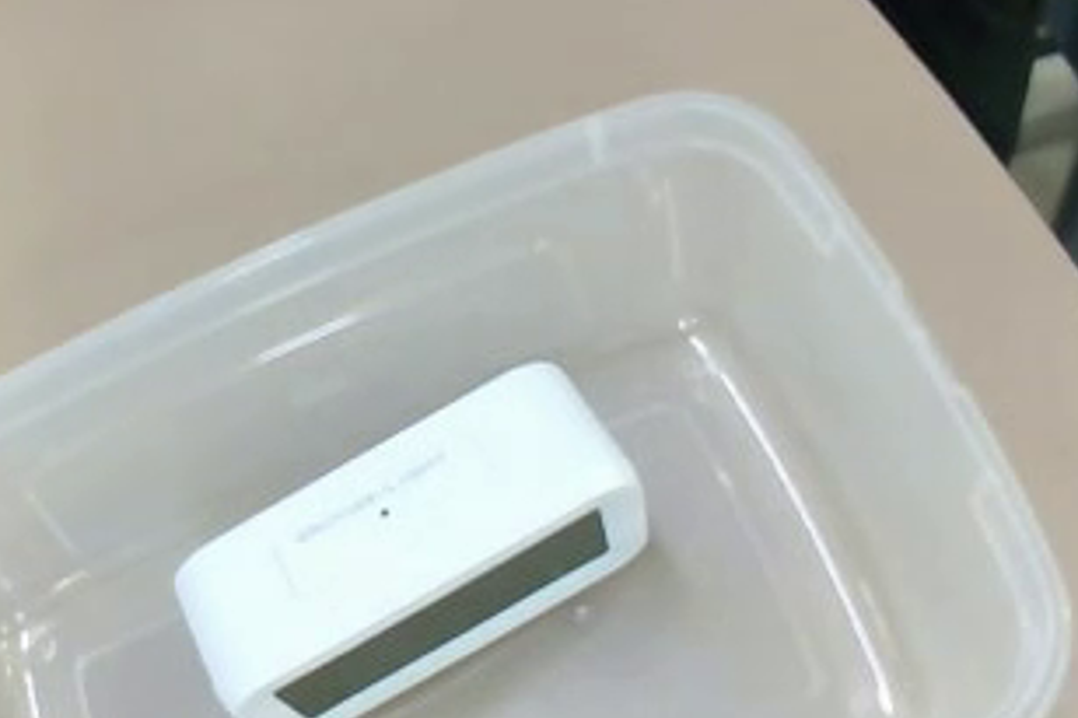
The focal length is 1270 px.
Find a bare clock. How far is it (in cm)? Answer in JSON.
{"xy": [407, 551], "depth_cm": 35.1}
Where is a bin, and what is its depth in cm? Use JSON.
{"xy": [925, 558], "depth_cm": 34.6}
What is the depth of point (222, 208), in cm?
49.8
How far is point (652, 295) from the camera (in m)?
0.41
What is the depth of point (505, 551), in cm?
34.9
